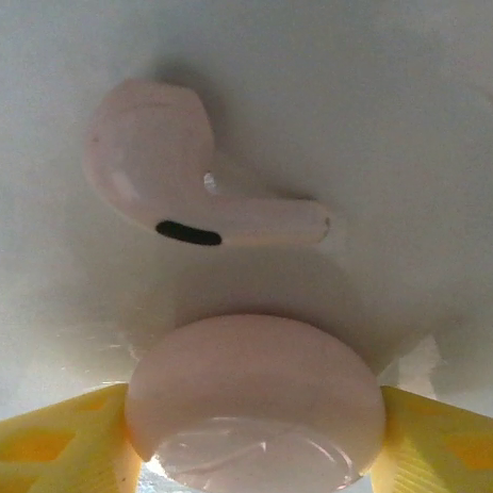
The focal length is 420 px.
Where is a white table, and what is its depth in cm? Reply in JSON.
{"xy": [465, 127], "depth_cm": 5.2}
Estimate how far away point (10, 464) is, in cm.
5.9
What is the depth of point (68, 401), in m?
0.080
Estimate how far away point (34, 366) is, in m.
0.096
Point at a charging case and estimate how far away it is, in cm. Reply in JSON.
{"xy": [253, 373], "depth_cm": 6.7}
